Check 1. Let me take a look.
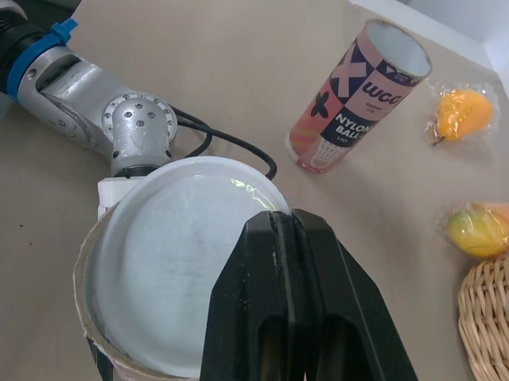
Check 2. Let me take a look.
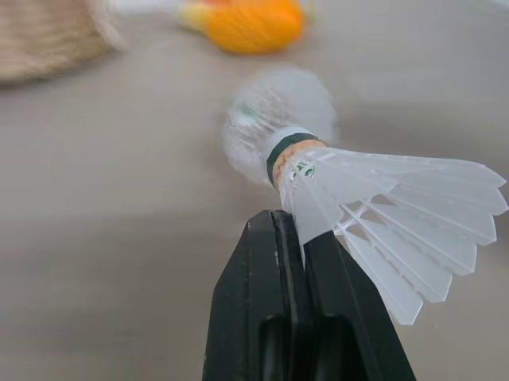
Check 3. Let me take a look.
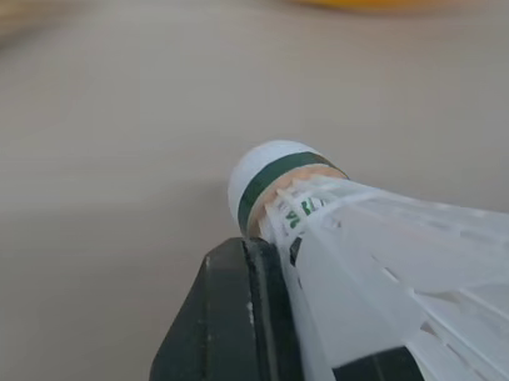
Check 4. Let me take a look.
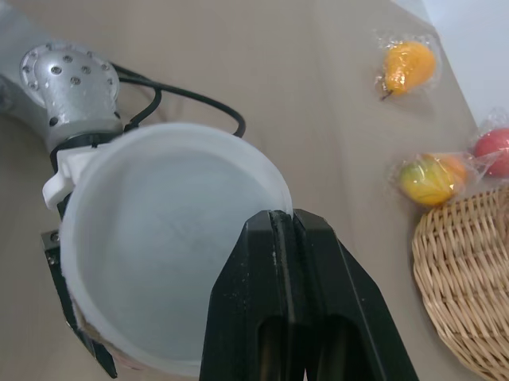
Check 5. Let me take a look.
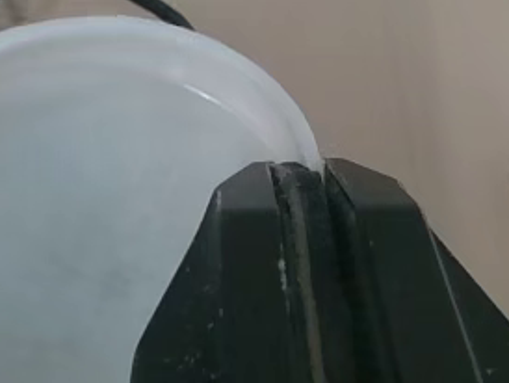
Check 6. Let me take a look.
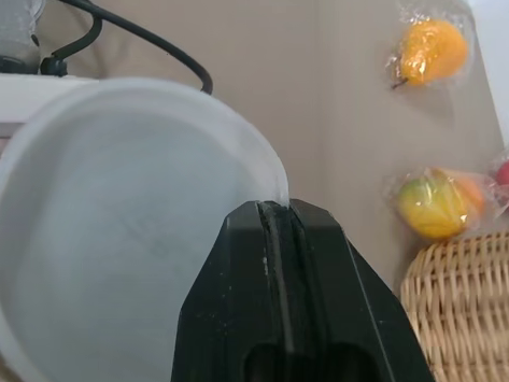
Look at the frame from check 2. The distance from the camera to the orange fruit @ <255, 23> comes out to 29.3 cm.
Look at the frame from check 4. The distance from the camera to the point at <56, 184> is 17.5 cm.
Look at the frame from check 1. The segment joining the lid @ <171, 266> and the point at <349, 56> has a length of 24.2 cm.
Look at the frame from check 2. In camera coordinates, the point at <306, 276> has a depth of 6.5 cm.
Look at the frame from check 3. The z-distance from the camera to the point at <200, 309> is 6.8 cm.
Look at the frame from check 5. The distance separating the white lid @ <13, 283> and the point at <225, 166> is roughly 3.4 cm.
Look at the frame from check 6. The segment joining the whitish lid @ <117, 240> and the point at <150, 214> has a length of 1.0 cm.
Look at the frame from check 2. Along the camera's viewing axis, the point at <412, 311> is 10.5 cm out.
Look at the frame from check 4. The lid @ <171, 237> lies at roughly 10.0 cm from the camera.
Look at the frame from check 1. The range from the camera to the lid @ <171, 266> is 10.7 cm.
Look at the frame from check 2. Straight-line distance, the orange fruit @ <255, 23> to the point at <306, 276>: 28.9 cm.
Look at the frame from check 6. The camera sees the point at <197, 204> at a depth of 10.9 cm.
